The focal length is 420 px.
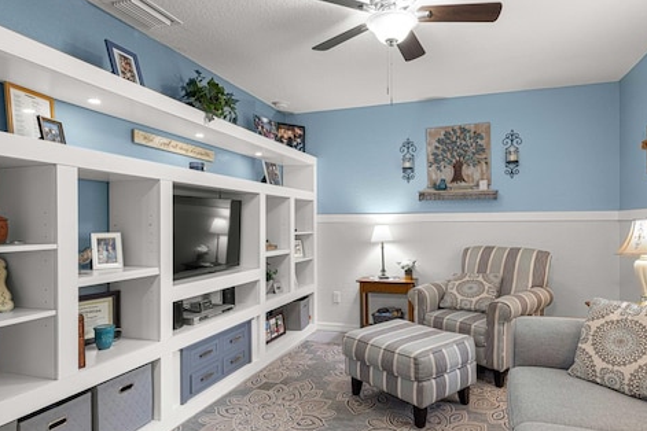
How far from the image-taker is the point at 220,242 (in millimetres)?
3334

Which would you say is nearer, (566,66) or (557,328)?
(557,328)

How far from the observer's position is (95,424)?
2.15 meters

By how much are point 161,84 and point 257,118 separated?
1.33 metres

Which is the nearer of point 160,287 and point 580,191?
point 160,287

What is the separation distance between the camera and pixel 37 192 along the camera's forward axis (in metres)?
2.01

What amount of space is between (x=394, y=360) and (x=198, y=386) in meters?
1.31

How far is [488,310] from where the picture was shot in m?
3.04

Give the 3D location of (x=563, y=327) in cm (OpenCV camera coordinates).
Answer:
(121, 56, 208)

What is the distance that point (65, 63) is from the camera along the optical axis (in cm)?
207

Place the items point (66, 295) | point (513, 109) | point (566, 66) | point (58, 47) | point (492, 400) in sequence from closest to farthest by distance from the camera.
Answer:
1. point (66, 295)
2. point (58, 47)
3. point (492, 400)
4. point (566, 66)
5. point (513, 109)

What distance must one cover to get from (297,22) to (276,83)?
1.22 metres

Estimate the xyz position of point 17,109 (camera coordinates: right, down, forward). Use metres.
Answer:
(-1.50, -0.52, 2.16)

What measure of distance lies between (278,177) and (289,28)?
2021 mm

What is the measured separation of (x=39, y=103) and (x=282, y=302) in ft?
8.02

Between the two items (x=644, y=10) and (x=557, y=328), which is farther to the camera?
(x=644, y=10)

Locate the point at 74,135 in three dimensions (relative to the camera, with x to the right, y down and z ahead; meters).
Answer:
(-1.41, -0.46, 2.50)

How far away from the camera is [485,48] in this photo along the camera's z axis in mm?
3103

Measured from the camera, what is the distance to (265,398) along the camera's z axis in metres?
2.96

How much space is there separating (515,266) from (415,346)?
5.45 ft

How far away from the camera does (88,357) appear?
2183 millimetres

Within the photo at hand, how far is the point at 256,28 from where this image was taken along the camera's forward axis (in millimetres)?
2835

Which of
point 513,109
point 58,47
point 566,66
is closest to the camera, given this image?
point 58,47
